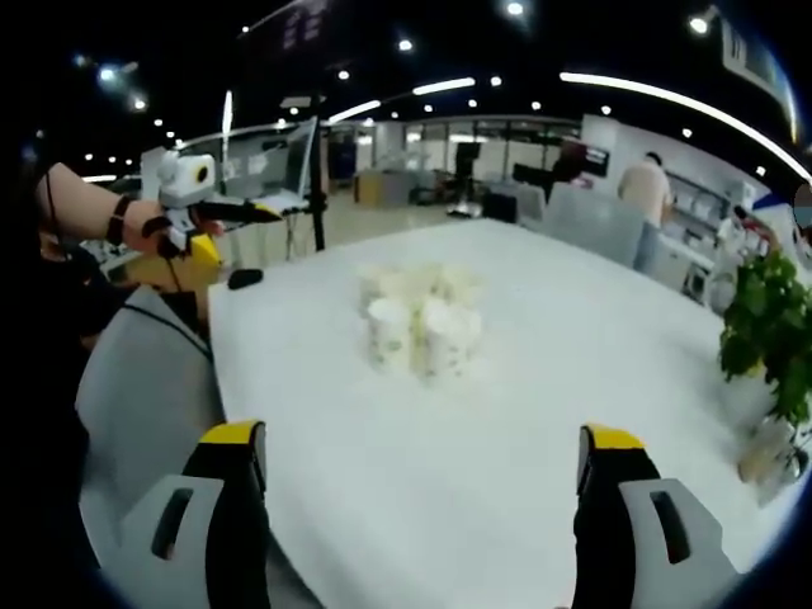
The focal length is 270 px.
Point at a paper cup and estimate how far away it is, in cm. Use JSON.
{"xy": [390, 316], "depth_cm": 31.7}
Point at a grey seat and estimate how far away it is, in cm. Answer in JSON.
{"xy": [593, 221], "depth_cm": 91.8}
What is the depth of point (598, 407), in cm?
28.7
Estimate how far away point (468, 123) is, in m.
4.84
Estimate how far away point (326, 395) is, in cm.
30.5
